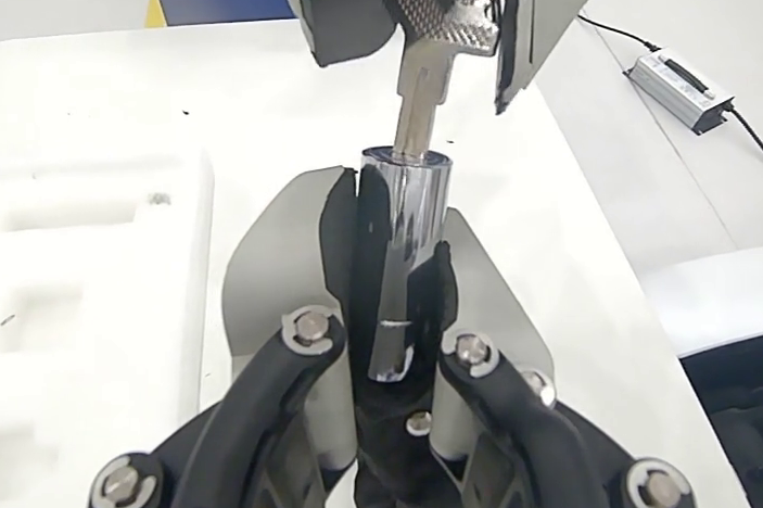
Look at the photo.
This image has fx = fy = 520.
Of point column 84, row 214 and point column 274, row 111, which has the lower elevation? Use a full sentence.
Of point column 84, row 214 and point column 274, row 111, point column 274, row 111 is lower.

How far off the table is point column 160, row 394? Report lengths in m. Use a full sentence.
Measured up from the table, point column 160, row 394 is at 0.031 m.

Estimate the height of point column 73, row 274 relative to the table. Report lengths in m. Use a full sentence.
Relative to the table, the height of point column 73, row 274 is 0.028 m.

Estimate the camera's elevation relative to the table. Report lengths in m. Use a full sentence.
The lens's height over the table is 0.353 m.

